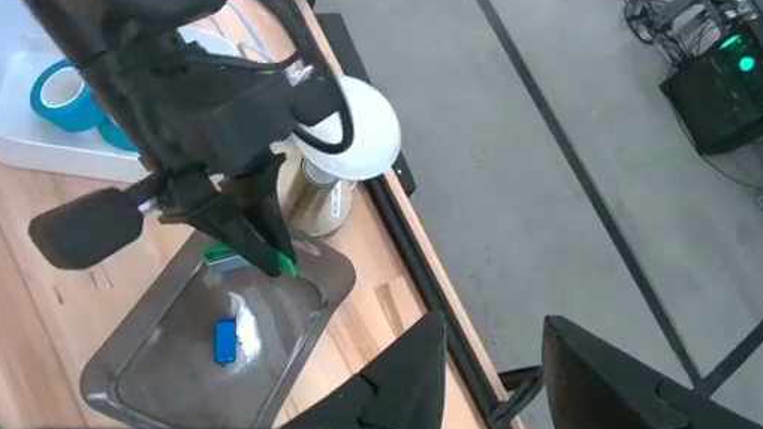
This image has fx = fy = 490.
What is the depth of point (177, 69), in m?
0.267
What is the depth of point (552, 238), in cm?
194.4
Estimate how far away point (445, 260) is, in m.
1.668
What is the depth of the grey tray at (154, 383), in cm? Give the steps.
Physical size ≈ 15.0 cm
Edge pixels: (148, 290), (295, 377)
Size in pixels = √((295 − 148)² + (377 − 290)²) = 171 px
Distance from the camera = focal length × physical size / size in pixels = 490 × 15.0 / 171 = 43.0 cm
